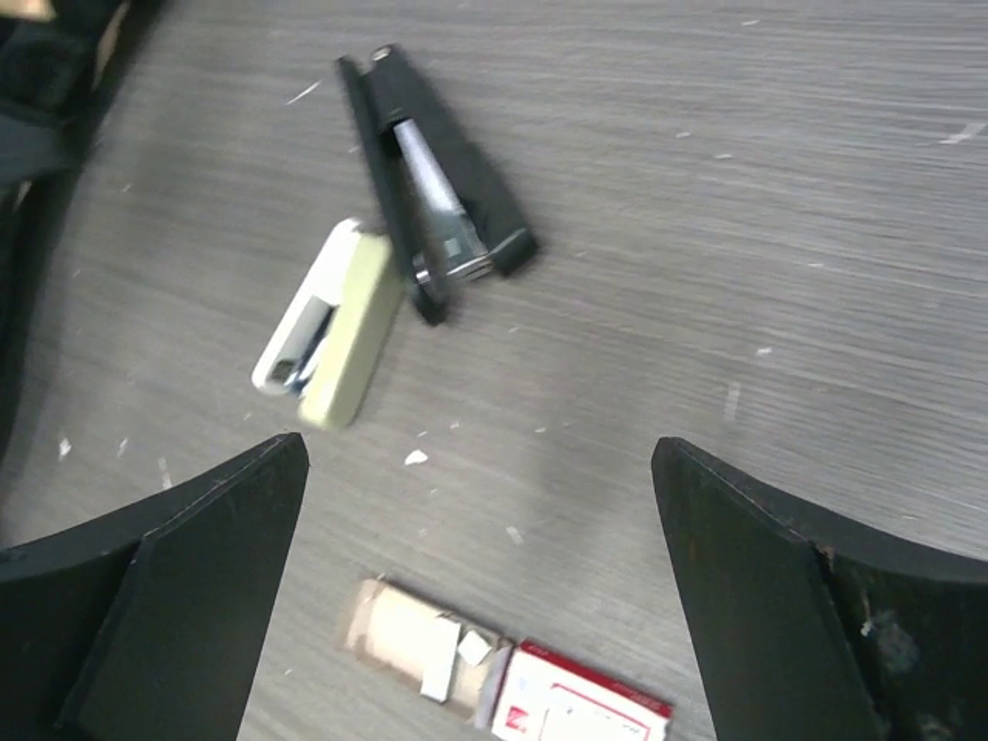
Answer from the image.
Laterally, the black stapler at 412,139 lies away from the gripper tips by 3.5 centimetres left.
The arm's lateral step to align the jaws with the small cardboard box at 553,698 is 3.1 centimetres right.
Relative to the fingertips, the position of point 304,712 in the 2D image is lower.
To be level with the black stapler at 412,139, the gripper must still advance 20.9 centimetres.
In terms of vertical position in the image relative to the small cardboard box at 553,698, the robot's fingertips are further up.
